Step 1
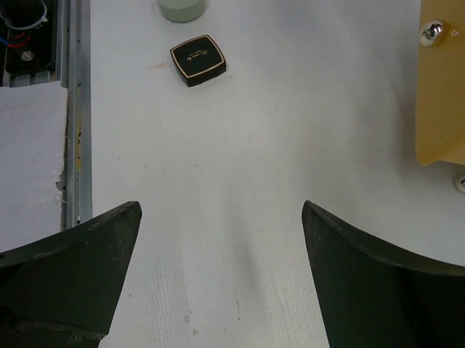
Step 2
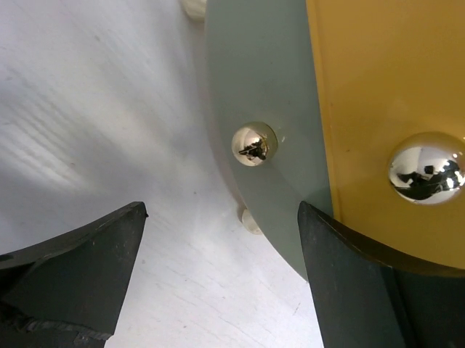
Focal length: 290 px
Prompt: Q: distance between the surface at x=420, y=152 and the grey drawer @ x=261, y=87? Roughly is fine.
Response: 3 inches

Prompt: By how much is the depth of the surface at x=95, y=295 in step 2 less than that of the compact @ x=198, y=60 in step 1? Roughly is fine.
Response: 12 inches

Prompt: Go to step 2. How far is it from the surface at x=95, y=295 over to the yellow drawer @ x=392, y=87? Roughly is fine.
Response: 5 inches

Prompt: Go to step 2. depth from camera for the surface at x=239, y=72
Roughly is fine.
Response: 5 inches

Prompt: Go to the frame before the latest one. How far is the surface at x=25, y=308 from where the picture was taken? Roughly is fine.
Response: 3 inches

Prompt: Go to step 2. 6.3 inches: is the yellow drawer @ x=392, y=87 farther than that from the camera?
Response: no

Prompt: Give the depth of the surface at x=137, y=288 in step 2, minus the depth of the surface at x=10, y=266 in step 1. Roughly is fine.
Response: 4 inches

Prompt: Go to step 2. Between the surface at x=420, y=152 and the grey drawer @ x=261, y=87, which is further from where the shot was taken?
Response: the grey drawer @ x=261, y=87

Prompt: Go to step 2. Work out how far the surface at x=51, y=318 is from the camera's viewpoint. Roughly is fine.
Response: 3 inches

